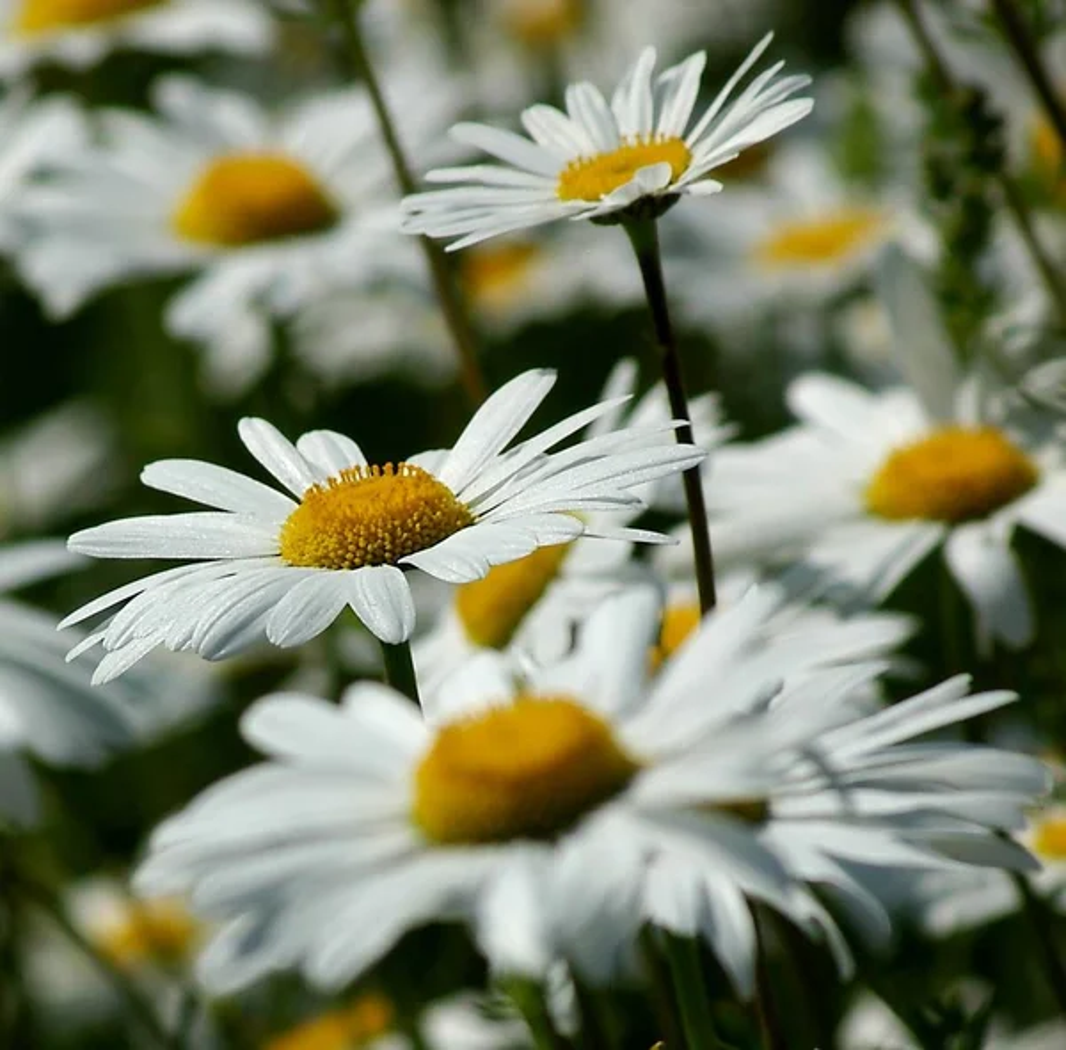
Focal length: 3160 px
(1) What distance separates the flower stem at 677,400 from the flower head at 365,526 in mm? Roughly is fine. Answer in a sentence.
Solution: The flower stem at 677,400 and the flower head at 365,526 sit about 28 millimetres from each other.
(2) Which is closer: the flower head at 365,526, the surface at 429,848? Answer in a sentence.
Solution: Of the flower head at 365,526 and the surface at 429,848, nearest the camera position is the surface at 429,848.
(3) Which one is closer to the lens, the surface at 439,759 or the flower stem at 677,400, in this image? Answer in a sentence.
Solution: In the comparison between the surface at 439,759 and the flower stem at 677,400, the closer to the camera is the surface at 439,759.
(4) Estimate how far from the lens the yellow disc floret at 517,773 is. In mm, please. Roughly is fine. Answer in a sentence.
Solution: The distance from the camera to the yellow disc floret at 517,773 comes out to 225 millimetres.
